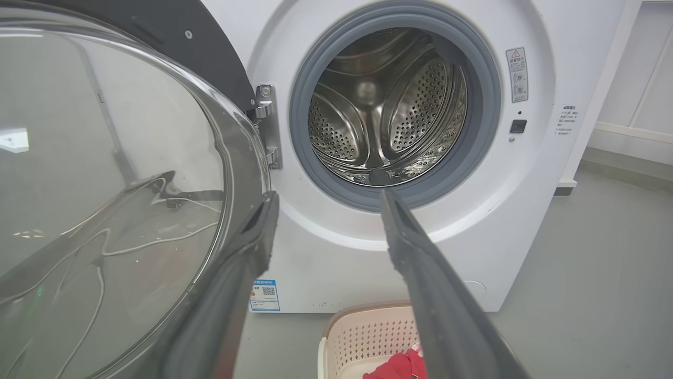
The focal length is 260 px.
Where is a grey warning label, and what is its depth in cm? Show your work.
Position in the image: (516, 75)
Edges: (515, 49), (521, 101)
Size in the image = √((521 - 515)² + (101 - 49)²) = 52 px
True size ≈ 8.0 cm
Depth = focal length · true size / size in the image = 260 · 8.0 / 52 = 40.0 cm
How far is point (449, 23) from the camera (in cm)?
35.3
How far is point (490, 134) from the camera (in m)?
0.43
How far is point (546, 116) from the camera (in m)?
0.40
